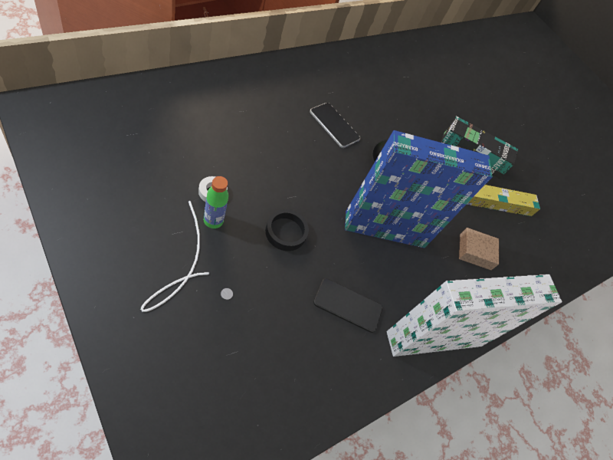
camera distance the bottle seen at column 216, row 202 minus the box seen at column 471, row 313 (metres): 0.153
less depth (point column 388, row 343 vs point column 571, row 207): point column 388, row 343
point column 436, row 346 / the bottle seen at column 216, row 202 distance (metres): 0.531
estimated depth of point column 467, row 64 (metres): 1.592
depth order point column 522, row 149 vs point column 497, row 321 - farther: point column 522, row 149
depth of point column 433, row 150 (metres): 0.907
